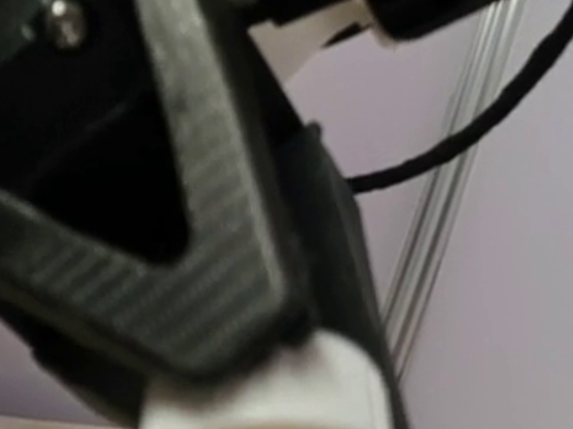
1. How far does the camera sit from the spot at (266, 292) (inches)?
Approximately 3.7 inches.
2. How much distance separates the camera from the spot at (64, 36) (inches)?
Approximately 5.0 inches.
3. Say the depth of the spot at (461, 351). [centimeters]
Approximately 91.4 centimeters.
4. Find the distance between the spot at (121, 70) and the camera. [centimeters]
Approximately 13.2 centimeters.
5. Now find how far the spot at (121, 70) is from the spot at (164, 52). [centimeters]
Approximately 1.6 centimeters.
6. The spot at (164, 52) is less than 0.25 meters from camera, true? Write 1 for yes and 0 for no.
1
